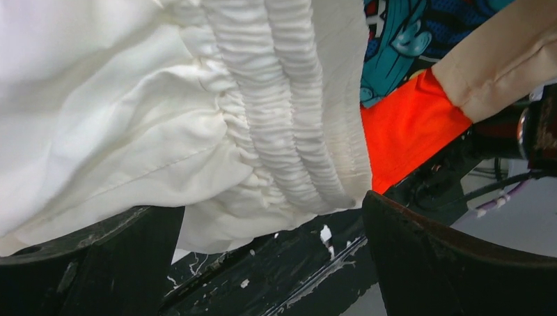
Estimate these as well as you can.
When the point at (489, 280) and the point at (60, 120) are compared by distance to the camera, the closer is the point at (489, 280).
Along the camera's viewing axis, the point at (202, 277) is 25 cm out.
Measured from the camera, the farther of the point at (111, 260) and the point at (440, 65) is the point at (440, 65).
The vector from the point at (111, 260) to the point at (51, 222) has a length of 4 cm.
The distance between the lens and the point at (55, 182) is 9 cm.
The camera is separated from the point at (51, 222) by 10 cm.
